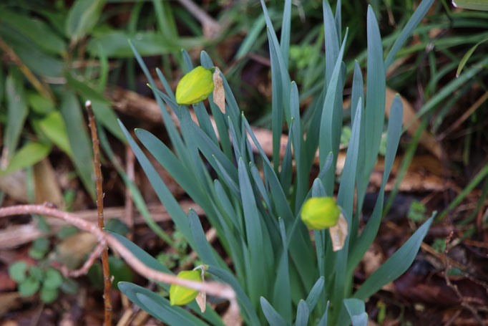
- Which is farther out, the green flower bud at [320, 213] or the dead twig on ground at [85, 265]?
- The dead twig on ground.
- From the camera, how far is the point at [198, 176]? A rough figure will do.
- 51 cm.
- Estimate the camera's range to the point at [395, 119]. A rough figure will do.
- 48 cm.
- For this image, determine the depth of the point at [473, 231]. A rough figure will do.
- 64 cm.
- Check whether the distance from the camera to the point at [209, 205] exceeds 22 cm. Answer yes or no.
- Yes.
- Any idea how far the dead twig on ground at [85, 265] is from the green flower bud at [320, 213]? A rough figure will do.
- 18 cm.
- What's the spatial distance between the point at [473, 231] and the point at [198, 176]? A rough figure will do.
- 29 cm.
